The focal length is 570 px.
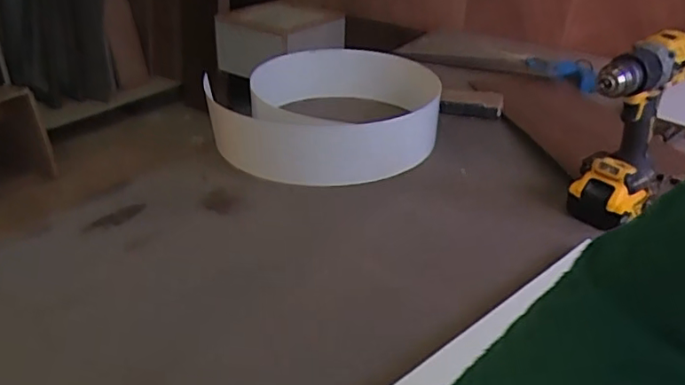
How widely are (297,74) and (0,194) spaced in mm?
1450

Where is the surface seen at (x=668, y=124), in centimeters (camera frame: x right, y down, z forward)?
(59.1, -12.3, 103.4)

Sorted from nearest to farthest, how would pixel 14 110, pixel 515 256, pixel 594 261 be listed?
pixel 594 261
pixel 515 256
pixel 14 110

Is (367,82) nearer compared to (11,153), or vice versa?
(367,82)

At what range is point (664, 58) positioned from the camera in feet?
2.243

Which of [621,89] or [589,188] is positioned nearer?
[621,89]

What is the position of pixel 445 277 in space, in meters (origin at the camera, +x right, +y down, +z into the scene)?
(0.127, 0.104, 0.703)

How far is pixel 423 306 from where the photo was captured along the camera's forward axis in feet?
2.174

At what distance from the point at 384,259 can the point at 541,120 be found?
25.49 inches

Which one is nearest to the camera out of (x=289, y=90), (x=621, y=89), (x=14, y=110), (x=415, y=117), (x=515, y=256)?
(x=621, y=89)

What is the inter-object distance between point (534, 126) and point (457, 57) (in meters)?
0.281

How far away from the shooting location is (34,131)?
74.09 inches

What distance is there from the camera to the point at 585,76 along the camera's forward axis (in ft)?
3.966

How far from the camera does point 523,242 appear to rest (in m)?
0.764

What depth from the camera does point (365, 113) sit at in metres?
1.204

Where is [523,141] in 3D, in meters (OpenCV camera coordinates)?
(0.332, -0.093, 1.044)

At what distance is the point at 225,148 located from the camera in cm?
91.8

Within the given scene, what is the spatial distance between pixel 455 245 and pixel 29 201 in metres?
1.781

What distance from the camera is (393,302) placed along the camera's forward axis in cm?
65.7

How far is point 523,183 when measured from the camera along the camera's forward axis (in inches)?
36.13

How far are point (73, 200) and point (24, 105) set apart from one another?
37.7 cm

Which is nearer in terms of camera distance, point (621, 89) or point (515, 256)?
point (621, 89)

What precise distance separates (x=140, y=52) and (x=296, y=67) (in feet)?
6.156
